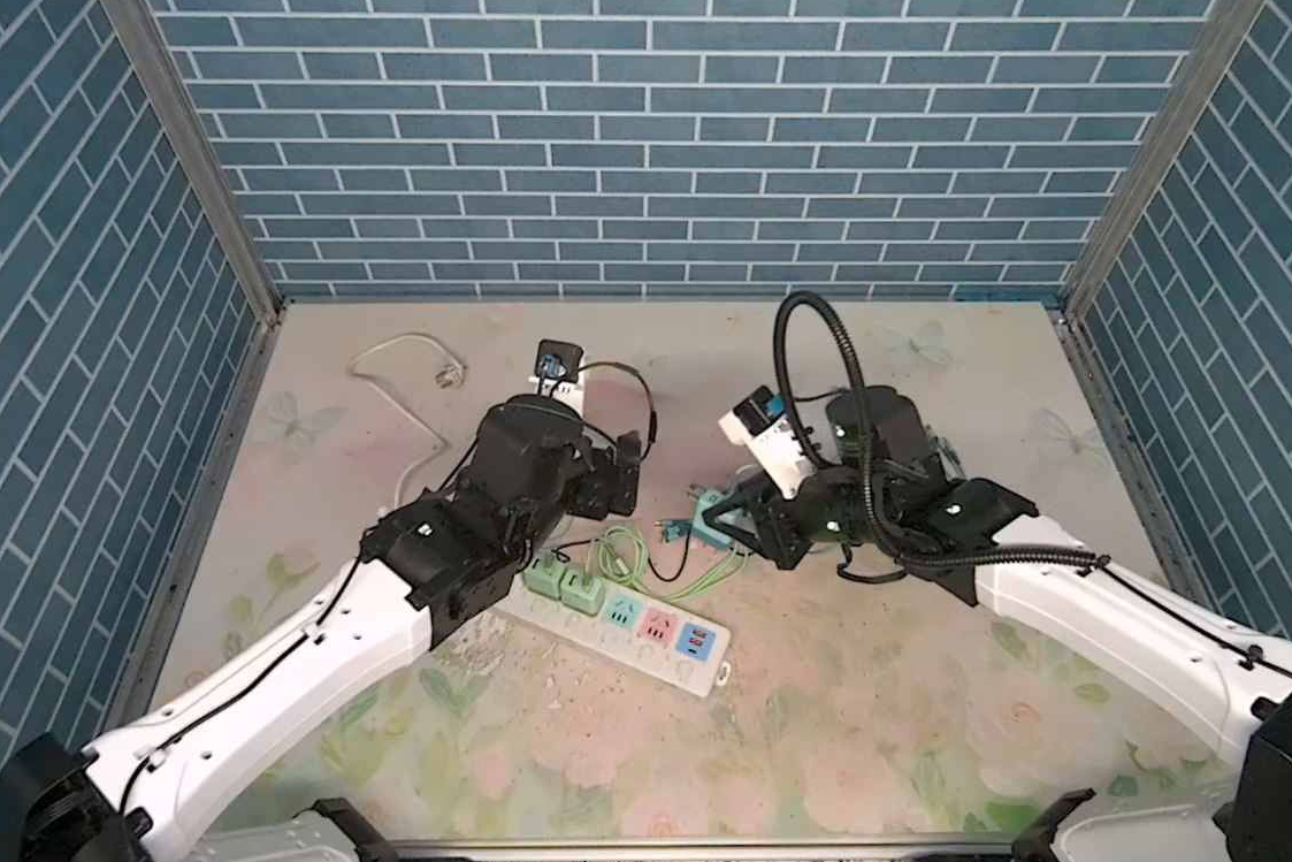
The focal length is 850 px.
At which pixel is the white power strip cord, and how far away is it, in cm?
(456, 368), 113.7 cm
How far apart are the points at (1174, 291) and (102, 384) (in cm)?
124.9
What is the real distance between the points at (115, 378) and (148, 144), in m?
0.287
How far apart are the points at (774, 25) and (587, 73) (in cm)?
22.2
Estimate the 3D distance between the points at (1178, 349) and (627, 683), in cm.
78.4
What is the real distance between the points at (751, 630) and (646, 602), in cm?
12.2
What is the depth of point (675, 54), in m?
0.981
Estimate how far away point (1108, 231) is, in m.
1.167
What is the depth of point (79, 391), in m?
0.859
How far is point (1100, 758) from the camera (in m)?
0.839
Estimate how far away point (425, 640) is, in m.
0.532
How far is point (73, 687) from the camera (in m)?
0.843
